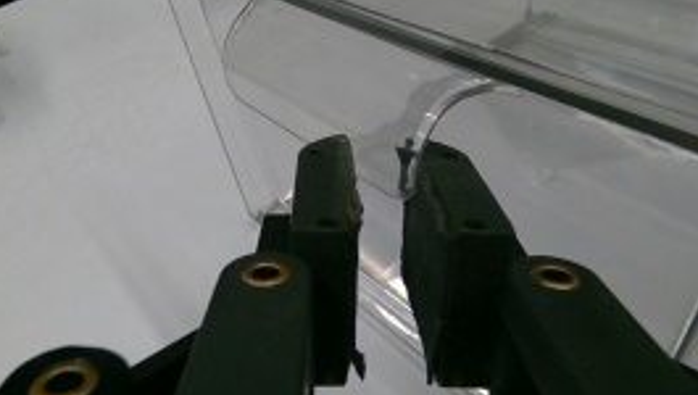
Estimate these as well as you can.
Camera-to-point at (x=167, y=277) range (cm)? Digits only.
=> 21.5
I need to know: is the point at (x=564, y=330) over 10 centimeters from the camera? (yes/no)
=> no
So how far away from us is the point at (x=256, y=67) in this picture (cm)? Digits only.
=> 15.5
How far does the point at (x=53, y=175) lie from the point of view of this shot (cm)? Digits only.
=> 27.3
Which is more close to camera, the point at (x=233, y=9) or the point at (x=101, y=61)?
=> point at (x=233, y=9)
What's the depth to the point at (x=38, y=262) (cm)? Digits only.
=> 23.1
